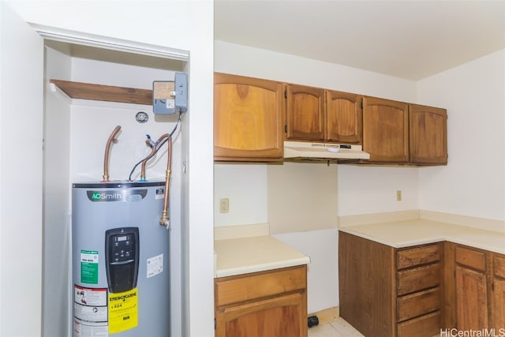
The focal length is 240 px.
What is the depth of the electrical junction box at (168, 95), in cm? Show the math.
Endpoints: (175, 72), (175, 113)
Real size: about 22.6 cm
Apparent size = 113 - 72 = 41 px
Distance from the camera = focal length * real size / apparent size = 240 * 22.6 / 41 = 132.3 cm
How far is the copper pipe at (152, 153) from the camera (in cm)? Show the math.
Endpoints: (145, 139), (145, 179)
Real size: about 27.0 cm
Apparent size = 179 - 139 = 40 px
Distance from the camera = focal length * real size / apparent size = 240 * 27.0 / 40 = 162.0 cm
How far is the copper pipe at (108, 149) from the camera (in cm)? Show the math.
Endpoints: (115, 126), (103, 181)
Real size: about 36.0 cm
Apparent size = sqrt((115 - 103)^2 + (181 - 126)^2) = 56 px
Distance from the camera = focal length * real size / apparent size = 240 * 36.0 / 56 = 154.3 cm
